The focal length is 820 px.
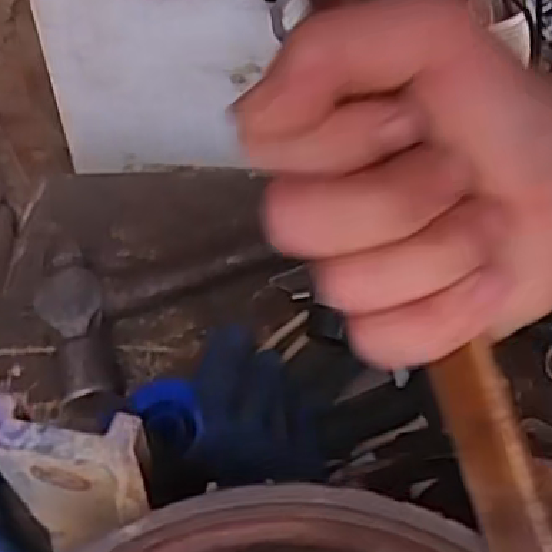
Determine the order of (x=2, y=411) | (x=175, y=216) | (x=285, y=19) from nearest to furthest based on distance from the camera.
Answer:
(x=2, y=411), (x=285, y=19), (x=175, y=216)

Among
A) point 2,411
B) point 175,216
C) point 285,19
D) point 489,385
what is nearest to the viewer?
point 489,385

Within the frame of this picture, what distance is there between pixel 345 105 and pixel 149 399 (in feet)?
1.109

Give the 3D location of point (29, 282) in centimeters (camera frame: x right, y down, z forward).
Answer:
(-18.9, 0.4, 61.8)

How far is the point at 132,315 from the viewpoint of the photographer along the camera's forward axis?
59.1 cm

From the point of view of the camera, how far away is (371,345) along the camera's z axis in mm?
226

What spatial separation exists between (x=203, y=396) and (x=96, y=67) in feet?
1.133

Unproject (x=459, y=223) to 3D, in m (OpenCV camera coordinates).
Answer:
(0.047, -0.014, 0.216)

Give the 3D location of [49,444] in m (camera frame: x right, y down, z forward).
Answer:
(-0.081, 0.059, 0.296)

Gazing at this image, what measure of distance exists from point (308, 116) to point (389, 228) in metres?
0.036

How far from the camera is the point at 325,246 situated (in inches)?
8.56

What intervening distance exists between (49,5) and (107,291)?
258 millimetres

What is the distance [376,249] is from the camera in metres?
0.215

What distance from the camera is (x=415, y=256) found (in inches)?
8.46

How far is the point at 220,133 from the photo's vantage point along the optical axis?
74.3cm

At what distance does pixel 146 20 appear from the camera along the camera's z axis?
2.134 ft

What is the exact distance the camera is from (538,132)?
0.207 metres

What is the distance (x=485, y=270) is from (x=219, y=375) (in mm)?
300

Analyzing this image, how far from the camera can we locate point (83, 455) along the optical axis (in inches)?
11.61

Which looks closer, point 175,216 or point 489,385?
point 489,385

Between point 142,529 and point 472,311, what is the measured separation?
0.122 m

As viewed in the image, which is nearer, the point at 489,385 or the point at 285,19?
the point at 489,385
